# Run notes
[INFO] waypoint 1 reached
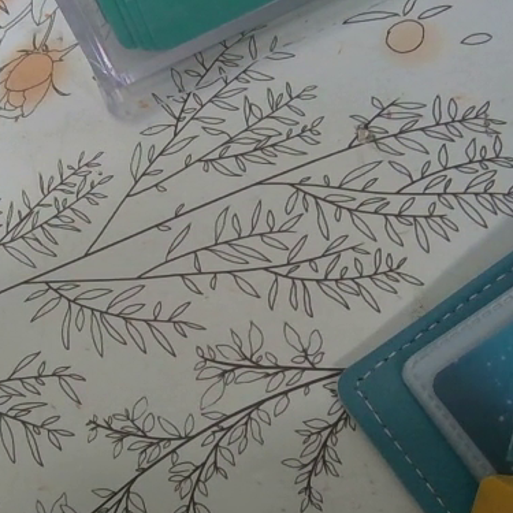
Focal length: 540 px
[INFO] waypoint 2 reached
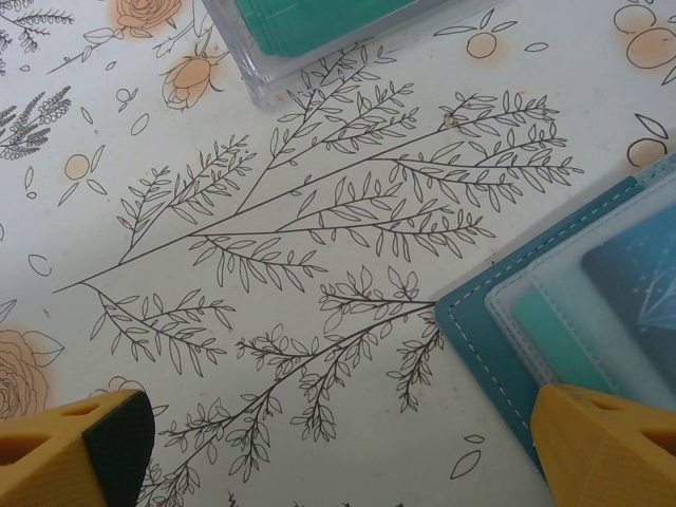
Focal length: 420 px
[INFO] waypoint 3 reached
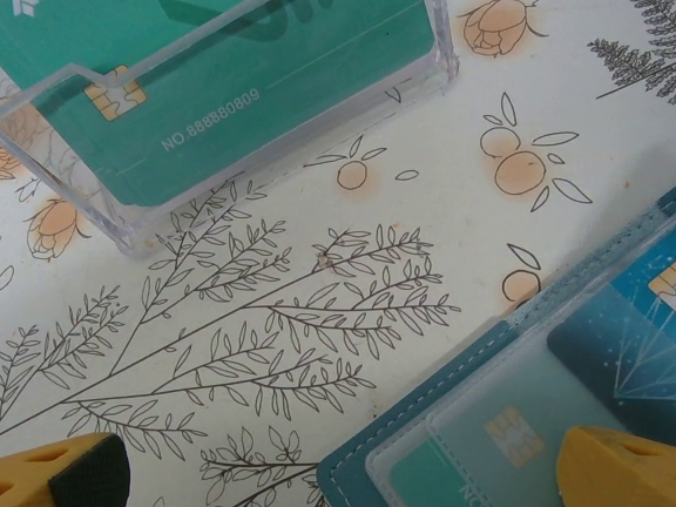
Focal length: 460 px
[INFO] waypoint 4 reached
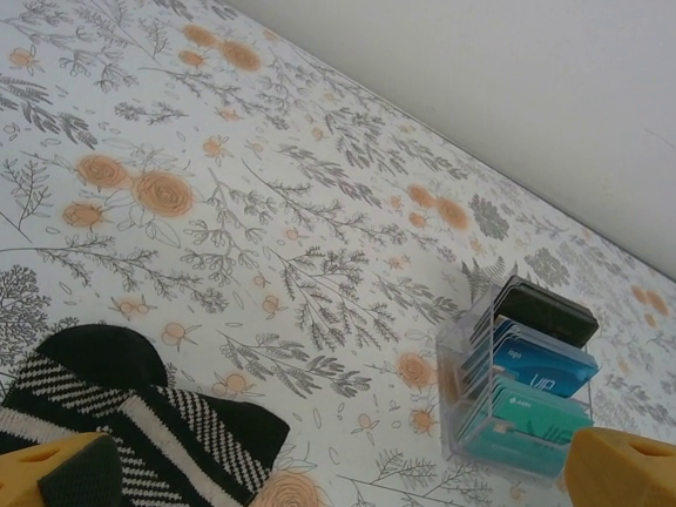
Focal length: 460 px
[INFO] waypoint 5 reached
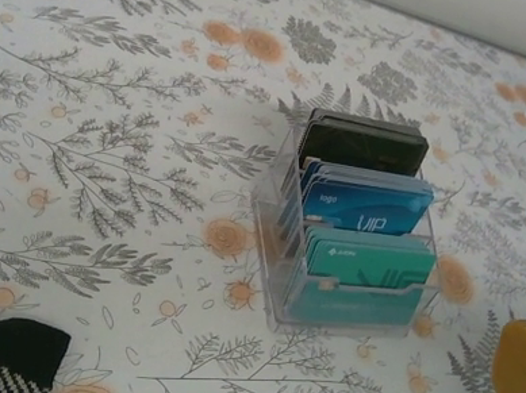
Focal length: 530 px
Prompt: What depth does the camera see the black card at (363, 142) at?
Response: 0.346 m.

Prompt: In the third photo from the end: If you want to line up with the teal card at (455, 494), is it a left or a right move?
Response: Right.

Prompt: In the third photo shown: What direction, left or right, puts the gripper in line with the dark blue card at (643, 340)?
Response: Right.

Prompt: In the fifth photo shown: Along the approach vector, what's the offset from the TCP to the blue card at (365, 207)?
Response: 0.223 m.

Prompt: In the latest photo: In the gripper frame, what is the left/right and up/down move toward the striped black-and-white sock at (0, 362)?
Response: Left by 0.108 m, then down by 0.124 m.

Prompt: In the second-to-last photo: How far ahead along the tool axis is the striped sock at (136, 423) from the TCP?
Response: 0.100 m.

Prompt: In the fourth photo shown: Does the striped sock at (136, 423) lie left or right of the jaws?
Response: Left.

